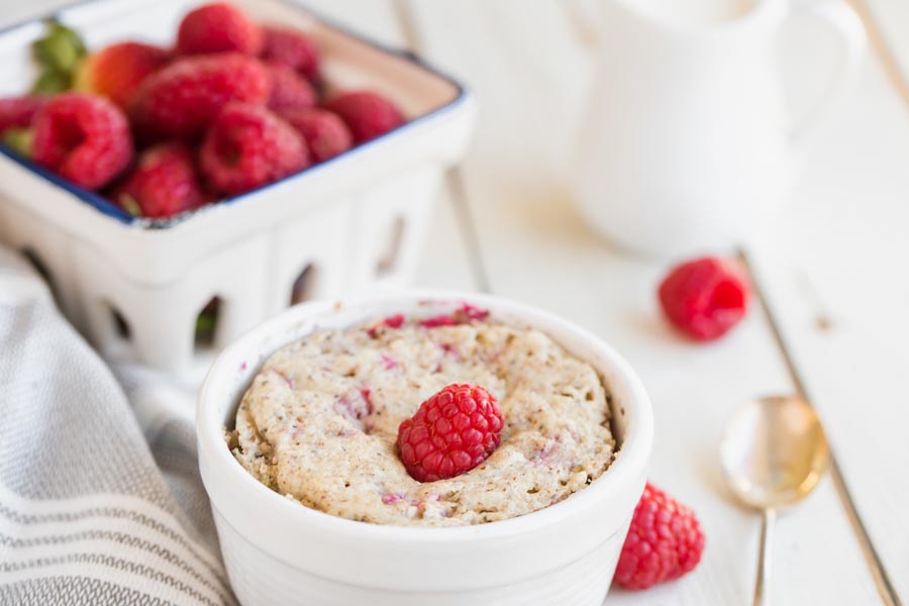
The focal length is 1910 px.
[request] Actual length of the raspberry located at (197, 93), please.
[reply] 3.2 centimetres
[request] Tell me how wide the spoon bowl located at (774, 451) is.
[reply] 2.6 centimetres
[request] If I'm looking through this camera, how far away is the raspberry located at (197, 93)?
[reply] 43.1 centimetres
